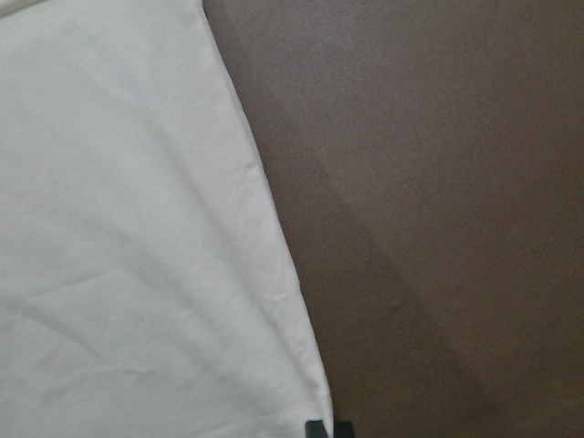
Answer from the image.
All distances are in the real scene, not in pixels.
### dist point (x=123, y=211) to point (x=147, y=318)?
0.061 meters

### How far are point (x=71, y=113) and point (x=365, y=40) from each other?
0.177 meters

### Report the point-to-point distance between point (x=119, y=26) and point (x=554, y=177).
0.259 meters

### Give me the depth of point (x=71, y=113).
0.254 meters

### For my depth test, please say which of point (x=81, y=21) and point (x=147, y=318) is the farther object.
point (x=81, y=21)

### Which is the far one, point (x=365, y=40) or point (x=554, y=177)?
point (x=365, y=40)

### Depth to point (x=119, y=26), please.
0.263 meters

